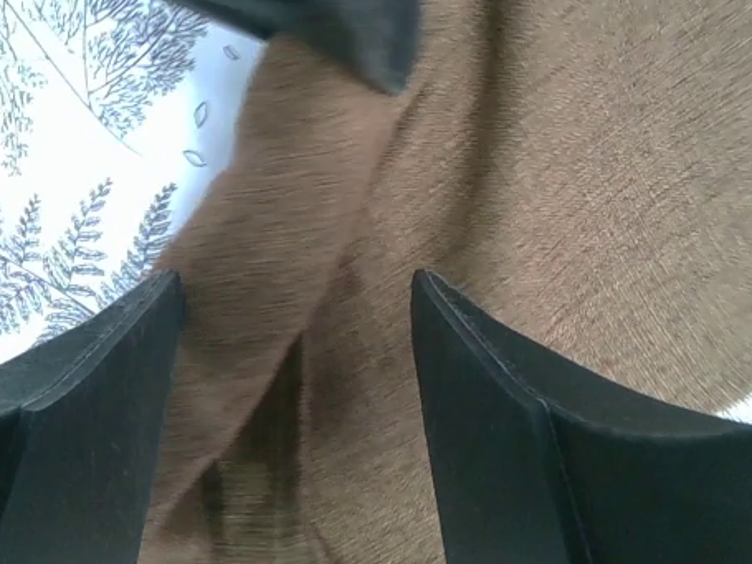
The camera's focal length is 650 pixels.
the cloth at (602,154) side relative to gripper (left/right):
right
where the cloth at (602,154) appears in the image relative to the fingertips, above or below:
above
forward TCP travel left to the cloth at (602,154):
42 millimeters
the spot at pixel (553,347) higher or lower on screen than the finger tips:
lower
